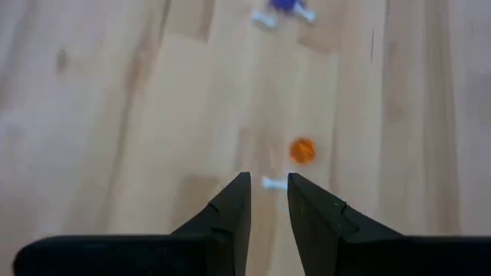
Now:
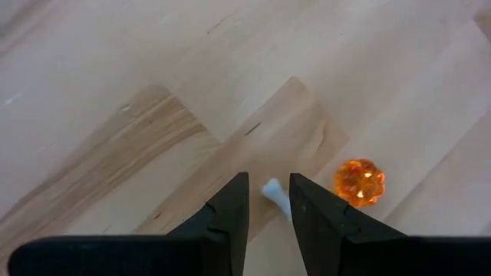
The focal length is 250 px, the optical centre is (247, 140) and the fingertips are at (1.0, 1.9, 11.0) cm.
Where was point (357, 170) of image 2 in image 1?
[298, 145]
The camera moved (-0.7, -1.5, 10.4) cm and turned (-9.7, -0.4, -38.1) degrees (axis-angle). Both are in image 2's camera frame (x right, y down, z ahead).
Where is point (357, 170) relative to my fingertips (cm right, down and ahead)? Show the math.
In image 1: (298, 145)
Lens distortion: small
Corrected for the turn = (298, 145) rotated by (9.7, 0.4, 38.1) degrees = (299, 137)
Parallax in x = 299 - 357 = -58 px
Pixels from centre = 299 - 247 = 52 px
Depth = (focal length * move right - pixels from centre * move ahead) / parallax = (250 * (-0.7) - 52 * 10.4) / (-58) = (-175 - 540.8) / (-58) = -715.8 / (-58) = 12.3 cm
Right of the camera = (x - centre x) * depth / focal length = (357 - 247) * 12.3 / 250 = 5.4 cm
Down from the camera = (y - centre y) * depth / focal length = (170 - 140) * 12.3 / 250 = 1.5 cm
From the fingertips = (right, down, depth) - fingertips = (5.4, 1.5, 12.3) - (1.0, 1.9, 11.0) = (4.4, -0.4, 1.3) cm
Between the fingers? maybe
